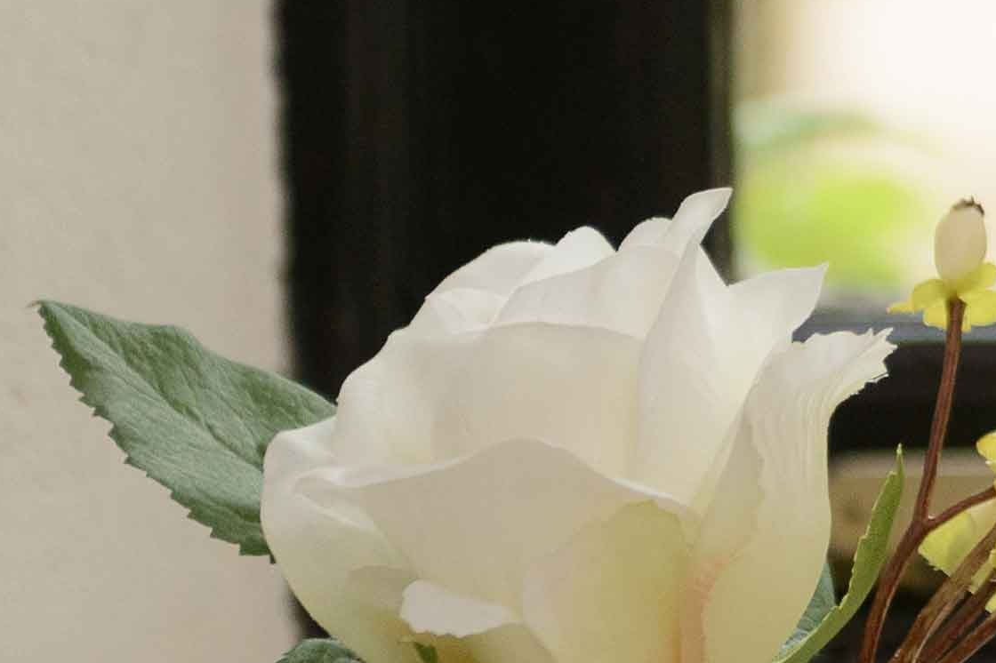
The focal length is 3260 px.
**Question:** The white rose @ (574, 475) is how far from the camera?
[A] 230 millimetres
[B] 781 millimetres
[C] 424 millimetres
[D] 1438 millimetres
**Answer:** [C] 424 millimetres

